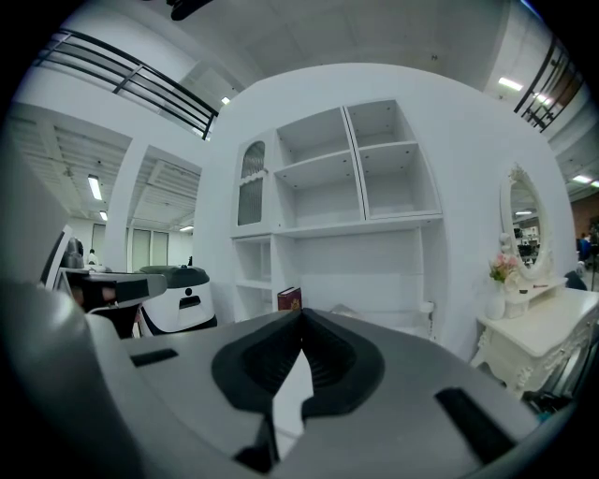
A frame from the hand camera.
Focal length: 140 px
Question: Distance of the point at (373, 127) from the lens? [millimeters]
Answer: 676 millimeters or so.

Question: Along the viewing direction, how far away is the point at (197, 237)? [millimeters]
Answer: Somewhere near 1489 millimeters.

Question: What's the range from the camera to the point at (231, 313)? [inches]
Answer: Maybe 43.8 inches.

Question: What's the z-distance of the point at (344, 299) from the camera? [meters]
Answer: The point at (344, 299) sits about 0.735 meters away.

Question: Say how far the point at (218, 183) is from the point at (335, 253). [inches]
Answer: Approximately 56.1 inches.

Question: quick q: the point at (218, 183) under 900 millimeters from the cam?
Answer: no

